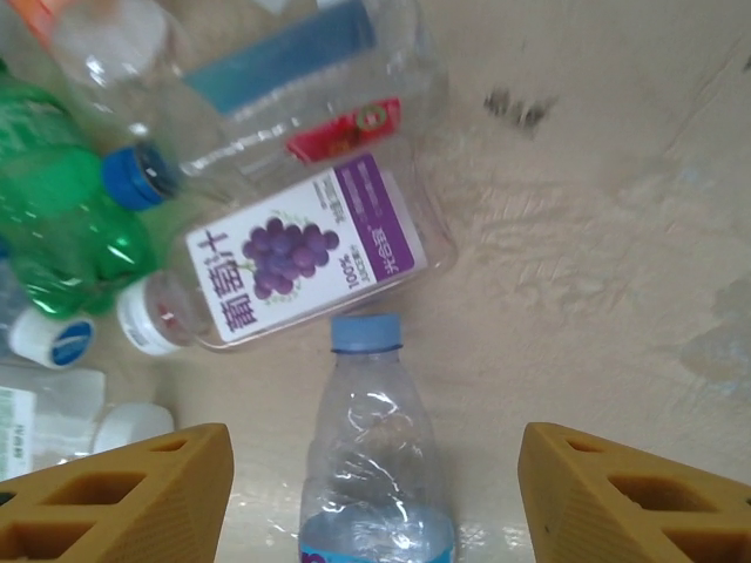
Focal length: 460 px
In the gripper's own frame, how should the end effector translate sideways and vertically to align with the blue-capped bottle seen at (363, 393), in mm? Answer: left by 6, down by 69
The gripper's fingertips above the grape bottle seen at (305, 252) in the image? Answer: no
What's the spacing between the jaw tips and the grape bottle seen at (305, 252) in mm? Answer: 117
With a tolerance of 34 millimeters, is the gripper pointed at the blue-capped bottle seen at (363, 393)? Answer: no
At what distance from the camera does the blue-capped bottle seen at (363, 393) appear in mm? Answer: 211
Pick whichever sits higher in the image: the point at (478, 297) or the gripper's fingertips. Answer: the point at (478, 297)
